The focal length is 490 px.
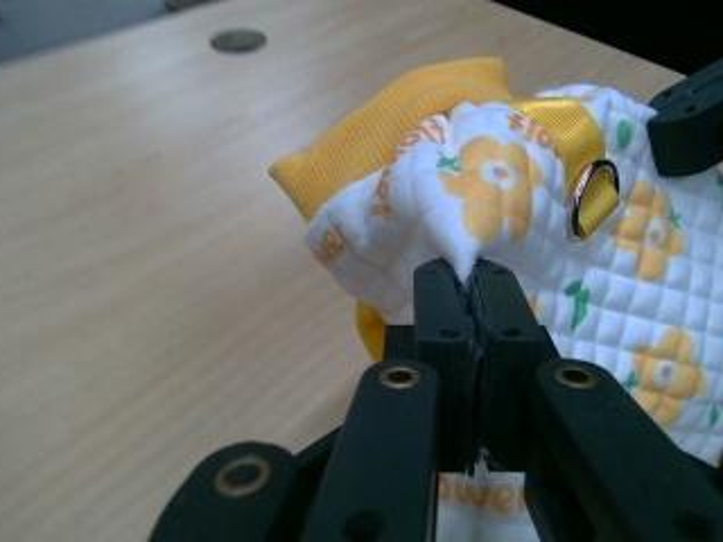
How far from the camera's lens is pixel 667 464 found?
0.049 metres

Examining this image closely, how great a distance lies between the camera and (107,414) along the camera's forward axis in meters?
0.220

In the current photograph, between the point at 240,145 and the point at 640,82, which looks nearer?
the point at 240,145

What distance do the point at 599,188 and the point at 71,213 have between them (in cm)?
29.0

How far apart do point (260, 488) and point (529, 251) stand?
0.089 meters

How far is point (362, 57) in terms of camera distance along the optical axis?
425 millimetres

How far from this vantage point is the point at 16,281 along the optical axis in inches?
10.57

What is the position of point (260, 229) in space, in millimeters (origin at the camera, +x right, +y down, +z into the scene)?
(-57, -24, 290)

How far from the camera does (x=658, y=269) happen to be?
5.99 inches

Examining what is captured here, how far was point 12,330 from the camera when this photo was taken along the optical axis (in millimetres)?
249

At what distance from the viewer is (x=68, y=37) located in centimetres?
158.2

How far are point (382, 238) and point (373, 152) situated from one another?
0.031m

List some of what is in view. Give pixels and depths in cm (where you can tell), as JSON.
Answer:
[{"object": "small dark round cap", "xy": [238, 41], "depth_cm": 44.3}, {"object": "metal ring", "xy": [590, 188]}]

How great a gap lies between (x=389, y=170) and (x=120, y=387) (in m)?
0.176

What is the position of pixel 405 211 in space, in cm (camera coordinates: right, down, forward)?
(1.0, -1.4, 11.2)

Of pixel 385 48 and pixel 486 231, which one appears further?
pixel 385 48

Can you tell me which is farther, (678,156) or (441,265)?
(678,156)

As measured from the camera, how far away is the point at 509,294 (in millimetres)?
85
